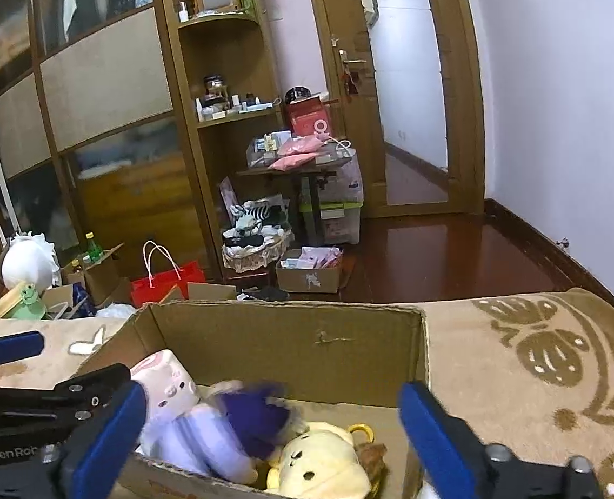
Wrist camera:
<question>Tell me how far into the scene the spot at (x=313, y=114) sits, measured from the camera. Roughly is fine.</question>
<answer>156 centimeters</answer>
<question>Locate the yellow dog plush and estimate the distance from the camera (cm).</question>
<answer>(x=323, y=463), 16 centimeters</answer>
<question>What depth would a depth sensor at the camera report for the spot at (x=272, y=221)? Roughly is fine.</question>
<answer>140 centimeters</answer>
